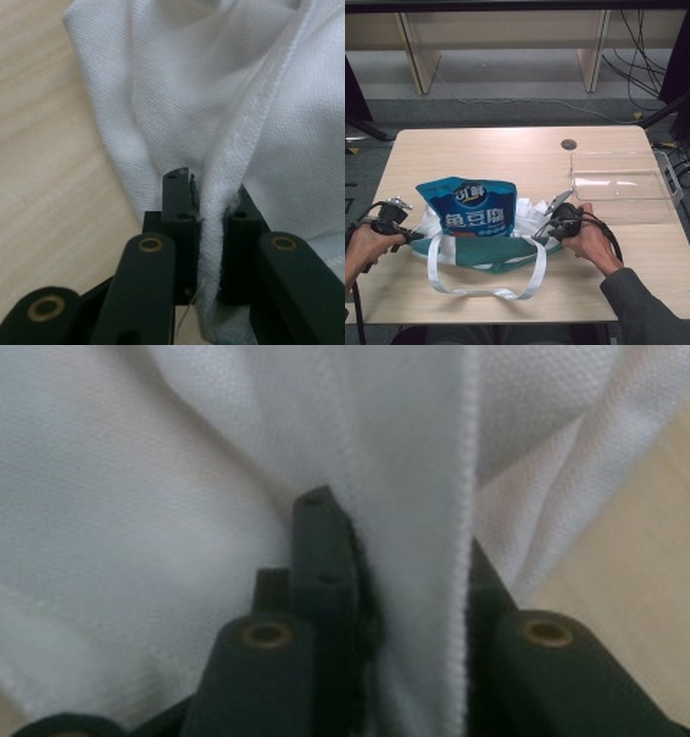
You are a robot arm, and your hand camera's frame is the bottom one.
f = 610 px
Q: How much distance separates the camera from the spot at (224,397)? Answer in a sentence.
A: The picture puts the spot at (224,397) at a depth of 9.8 cm.
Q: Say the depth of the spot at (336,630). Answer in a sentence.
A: From where the picture was taken, the spot at (336,630) is about 7.9 cm away.
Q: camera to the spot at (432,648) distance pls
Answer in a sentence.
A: The z-distance from the camera to the spot at (432,648) is 7.8 cm.
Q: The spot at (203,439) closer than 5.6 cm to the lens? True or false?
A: false
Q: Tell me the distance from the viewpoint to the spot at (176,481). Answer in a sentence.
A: The camera is separated from the spot at (176,481) by 10.3 cm.
